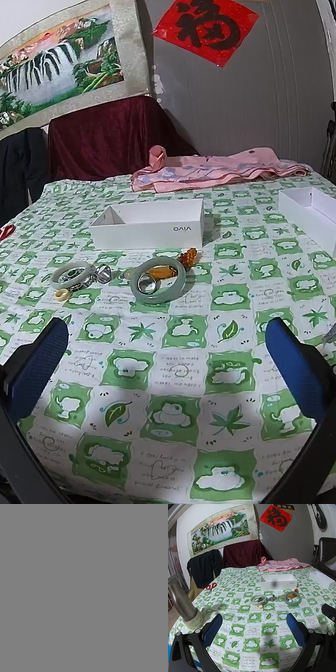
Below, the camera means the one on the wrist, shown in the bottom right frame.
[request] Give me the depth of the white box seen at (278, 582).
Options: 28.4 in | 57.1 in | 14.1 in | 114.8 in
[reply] 14.1 in
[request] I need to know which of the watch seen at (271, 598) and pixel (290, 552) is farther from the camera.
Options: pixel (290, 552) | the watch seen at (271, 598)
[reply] pixel (290, 552)
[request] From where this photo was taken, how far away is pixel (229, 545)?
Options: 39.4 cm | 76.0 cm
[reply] 76.0 cm
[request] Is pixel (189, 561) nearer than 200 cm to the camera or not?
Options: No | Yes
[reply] Yes
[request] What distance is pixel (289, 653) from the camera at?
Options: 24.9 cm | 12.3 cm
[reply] 12.3 cm
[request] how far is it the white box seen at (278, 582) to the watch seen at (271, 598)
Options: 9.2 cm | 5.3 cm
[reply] 9.2 cm
